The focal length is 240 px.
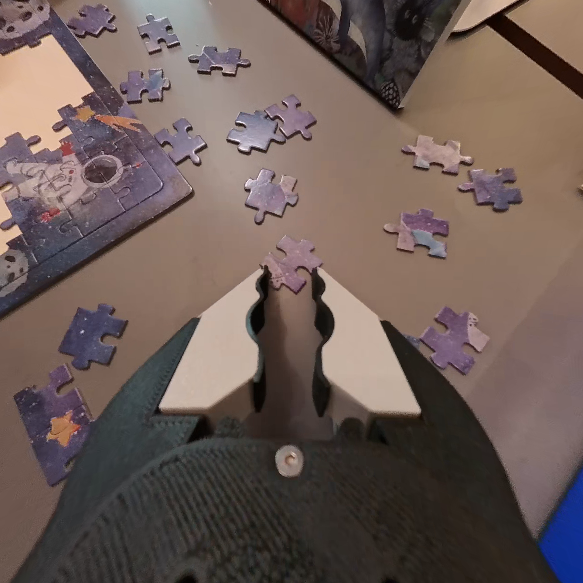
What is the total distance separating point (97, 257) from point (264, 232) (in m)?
0.111

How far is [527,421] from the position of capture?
0.441 feet

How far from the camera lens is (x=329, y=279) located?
11.9 centimetres

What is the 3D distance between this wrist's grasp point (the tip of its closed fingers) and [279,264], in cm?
0.9

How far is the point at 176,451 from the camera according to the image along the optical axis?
5.1 cm

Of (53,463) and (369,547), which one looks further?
(53,463)

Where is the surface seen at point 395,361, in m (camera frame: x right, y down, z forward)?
(0.033, 0.022, 0.077)

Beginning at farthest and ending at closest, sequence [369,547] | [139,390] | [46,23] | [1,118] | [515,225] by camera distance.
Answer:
[46,23]
[1,118]
[515,225]
[139,390]
[369,547]

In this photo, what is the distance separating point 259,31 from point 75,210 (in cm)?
20.9

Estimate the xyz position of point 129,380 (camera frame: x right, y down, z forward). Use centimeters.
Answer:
(-4.7, 2.6, 7.0)

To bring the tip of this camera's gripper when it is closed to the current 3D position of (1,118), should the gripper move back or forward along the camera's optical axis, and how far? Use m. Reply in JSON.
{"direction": "forward", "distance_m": 0.033}

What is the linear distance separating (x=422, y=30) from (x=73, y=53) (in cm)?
26.7

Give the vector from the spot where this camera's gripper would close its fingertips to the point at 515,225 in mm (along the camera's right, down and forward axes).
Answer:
(149, -30, 11)

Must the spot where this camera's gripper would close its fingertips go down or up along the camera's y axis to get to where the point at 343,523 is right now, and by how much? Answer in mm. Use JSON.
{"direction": "down", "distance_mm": 54}

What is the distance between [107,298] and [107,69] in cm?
19.2

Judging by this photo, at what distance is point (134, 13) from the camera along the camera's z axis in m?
0.213

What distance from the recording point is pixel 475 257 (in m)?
0.158

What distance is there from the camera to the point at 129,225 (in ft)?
0.536

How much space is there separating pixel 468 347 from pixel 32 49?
1.311 ft

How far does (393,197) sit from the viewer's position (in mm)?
169

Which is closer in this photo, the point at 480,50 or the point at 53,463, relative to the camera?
the point at 53,463

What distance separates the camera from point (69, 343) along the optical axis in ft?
0.475

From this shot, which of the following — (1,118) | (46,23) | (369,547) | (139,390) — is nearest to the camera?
(369,547)

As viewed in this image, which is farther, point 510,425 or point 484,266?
point 484,266

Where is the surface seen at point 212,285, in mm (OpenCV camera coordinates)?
(-50, -4, 154)

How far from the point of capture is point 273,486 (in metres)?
0.046
